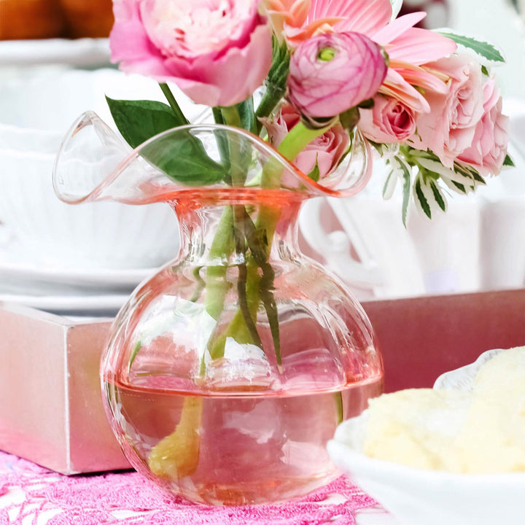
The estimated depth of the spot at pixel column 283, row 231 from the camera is 20.3 inches.
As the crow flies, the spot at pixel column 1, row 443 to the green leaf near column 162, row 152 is 8.4 inches.
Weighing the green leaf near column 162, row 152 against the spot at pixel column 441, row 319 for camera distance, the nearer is the green leaf near column 162, row 152.
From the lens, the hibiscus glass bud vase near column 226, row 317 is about 19.0 inches away.
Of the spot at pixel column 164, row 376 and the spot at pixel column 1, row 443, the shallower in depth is the spot at pixel column 164, row 376.
